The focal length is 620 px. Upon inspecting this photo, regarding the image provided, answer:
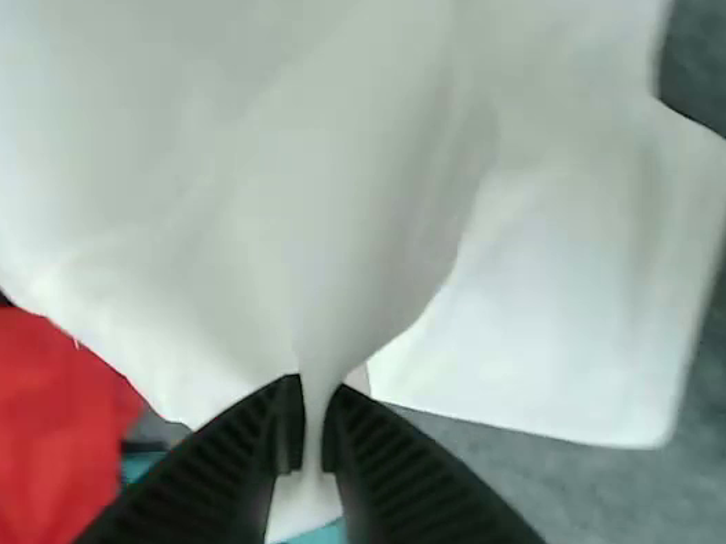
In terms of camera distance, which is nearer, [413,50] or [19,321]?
[413,50]

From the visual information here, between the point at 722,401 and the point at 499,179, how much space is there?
0.12 meters

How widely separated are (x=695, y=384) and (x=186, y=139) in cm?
18.8

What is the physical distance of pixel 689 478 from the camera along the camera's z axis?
23.1 cm

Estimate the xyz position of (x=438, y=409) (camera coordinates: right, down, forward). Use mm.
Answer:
(26, 47, 213)

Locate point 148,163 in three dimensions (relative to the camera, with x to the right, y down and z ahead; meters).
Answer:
(-0.063, -0.032, 0.183)

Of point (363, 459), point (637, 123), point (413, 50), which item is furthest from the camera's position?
point (637, 123)

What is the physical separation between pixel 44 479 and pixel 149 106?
150 mm

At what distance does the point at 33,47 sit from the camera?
178 mm

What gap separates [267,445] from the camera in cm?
9.8

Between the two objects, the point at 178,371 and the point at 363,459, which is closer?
the point at 363,459

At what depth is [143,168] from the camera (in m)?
0.18

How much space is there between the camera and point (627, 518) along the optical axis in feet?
0.78

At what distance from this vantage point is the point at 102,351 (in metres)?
0.21

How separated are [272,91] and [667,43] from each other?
0.12 meters

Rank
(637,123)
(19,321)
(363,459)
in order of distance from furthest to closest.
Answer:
(19,321)
(637,123)
(363,459)

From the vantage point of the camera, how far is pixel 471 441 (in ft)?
0.78

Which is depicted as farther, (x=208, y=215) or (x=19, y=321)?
(x=19, y=321)

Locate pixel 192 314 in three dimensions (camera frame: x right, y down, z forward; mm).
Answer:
(-52, 13, 188)

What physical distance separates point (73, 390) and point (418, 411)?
0.416 feet

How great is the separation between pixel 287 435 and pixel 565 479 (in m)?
0.17

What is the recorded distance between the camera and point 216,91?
17.9 centimetres

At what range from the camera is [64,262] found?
187 millimetres
